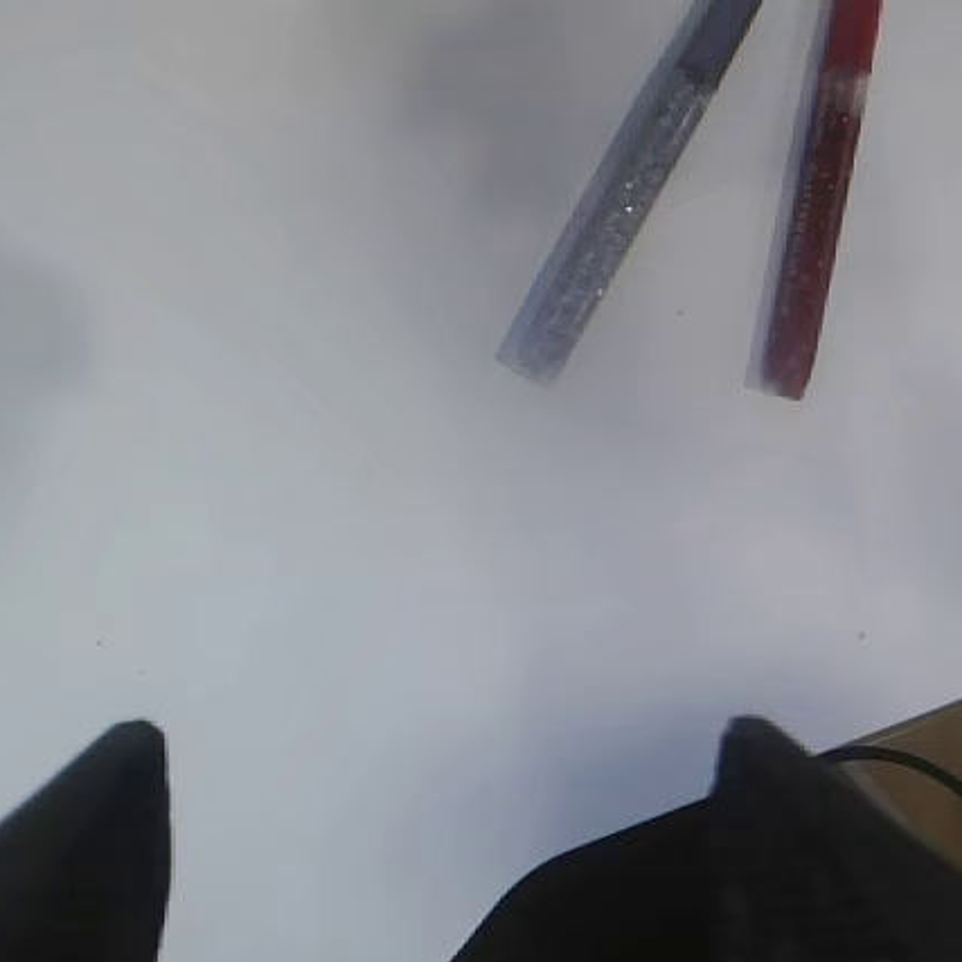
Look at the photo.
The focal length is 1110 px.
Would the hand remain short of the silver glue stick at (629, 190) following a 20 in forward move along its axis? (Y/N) N
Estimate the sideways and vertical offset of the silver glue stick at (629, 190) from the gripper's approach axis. right by 2.2 in / up by 1.7 in
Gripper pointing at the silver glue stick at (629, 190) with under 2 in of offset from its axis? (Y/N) N
